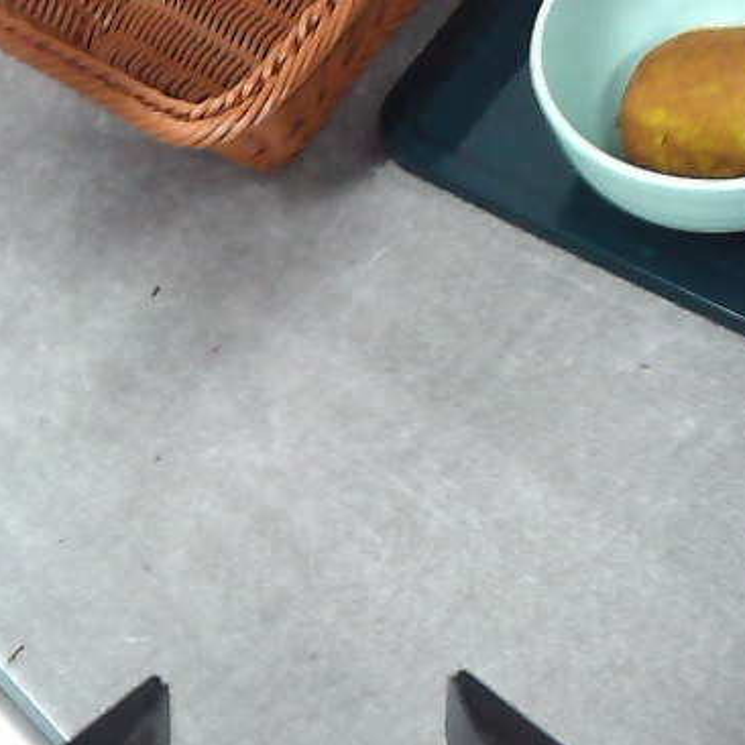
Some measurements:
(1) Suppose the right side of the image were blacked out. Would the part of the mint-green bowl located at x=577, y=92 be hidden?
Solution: yes
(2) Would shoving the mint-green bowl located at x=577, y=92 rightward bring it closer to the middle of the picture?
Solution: no
